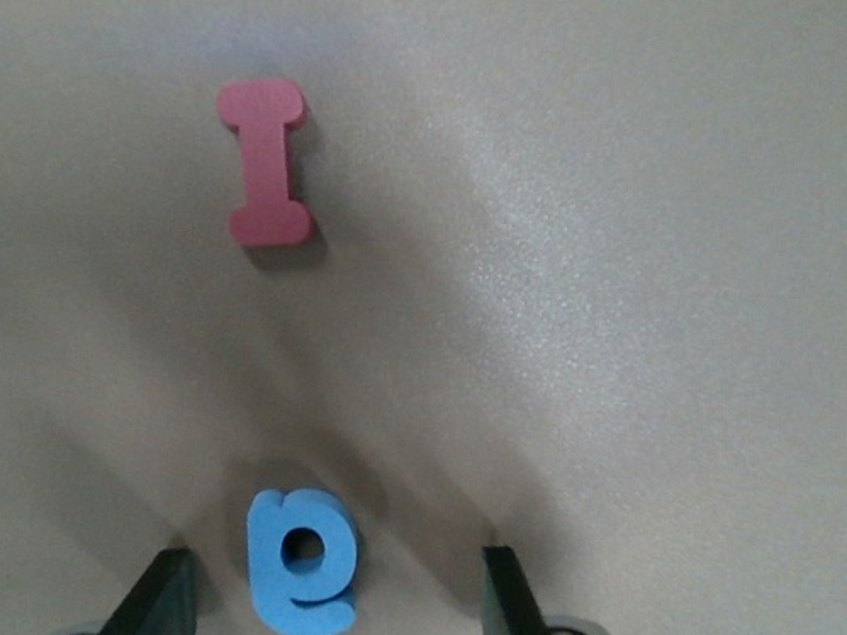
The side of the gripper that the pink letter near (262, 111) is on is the left.
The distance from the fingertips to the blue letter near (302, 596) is 0.02 meters.
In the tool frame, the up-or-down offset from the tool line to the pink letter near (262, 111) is 0.11 meters up.
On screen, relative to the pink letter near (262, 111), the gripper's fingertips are lower.
